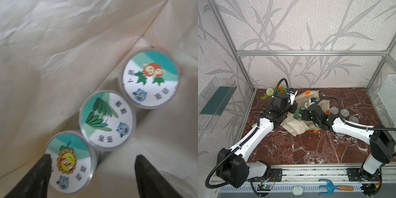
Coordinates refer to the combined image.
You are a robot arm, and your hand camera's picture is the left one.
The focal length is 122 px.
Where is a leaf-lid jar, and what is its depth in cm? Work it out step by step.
Pixel: (107, 121)
Endpoints: (82, 134), (130, 106)
Span in the image = √((130 − 82)² + (134 − 106)²) = 56 px
Actual span ≈ 8.2 cm
Depth = focal length × actual span ÷ span in the image = 122 × 8.2 ÷ 56 = 17.9 cm
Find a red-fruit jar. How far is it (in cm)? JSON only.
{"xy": [150, 78], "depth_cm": 16.9}
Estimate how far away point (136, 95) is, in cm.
17.3
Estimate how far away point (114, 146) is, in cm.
17.3
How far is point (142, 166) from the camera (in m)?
0.08
